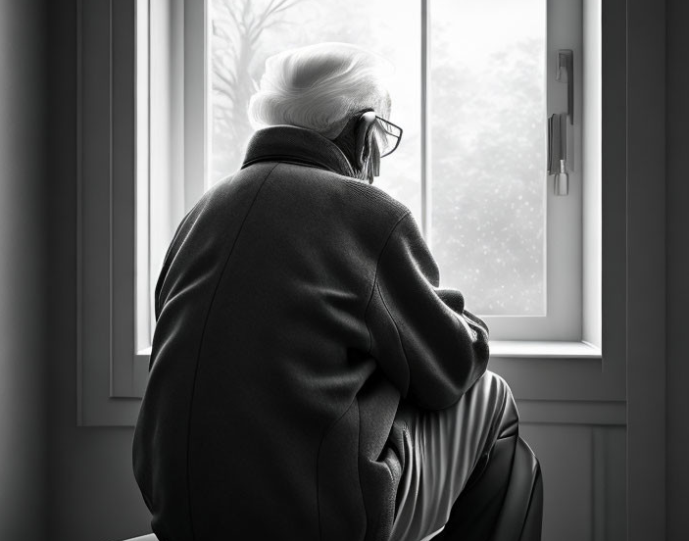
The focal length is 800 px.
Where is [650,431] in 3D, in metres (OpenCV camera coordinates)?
(0.61, 0.32, 1.63)

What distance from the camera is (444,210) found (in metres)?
1.91

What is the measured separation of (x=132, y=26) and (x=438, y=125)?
73cm

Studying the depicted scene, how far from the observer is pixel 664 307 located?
1627mm

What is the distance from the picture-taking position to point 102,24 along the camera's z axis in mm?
1701

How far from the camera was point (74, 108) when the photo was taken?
1.72 metres

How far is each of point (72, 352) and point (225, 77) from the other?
29.4 inches

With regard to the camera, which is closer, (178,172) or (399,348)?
(399,348)

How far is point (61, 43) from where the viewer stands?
172 cm

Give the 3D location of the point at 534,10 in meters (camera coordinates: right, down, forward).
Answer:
(0.44, -0.61, 1.87)

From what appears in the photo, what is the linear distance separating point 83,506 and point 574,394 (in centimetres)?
108

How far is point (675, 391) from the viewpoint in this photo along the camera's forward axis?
5.39 feet

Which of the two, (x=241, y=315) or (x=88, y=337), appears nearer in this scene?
(x=241, y=315)

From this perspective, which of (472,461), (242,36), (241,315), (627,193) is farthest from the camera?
(242,36)

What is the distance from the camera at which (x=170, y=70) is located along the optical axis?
6.21 feet

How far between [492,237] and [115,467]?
1001 mm

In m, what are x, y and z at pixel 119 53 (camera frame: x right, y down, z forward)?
(-0.49, -0.47, 1.71)

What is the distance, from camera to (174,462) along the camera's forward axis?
105 centimetres

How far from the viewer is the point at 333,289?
110cm

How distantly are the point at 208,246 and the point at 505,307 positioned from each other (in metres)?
0.98

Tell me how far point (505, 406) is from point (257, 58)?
1.05m

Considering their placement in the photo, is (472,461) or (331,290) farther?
(472,461)

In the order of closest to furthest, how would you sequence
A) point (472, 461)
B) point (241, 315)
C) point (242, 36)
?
point (241, 315) < point (472, 461) < point (242, 36)
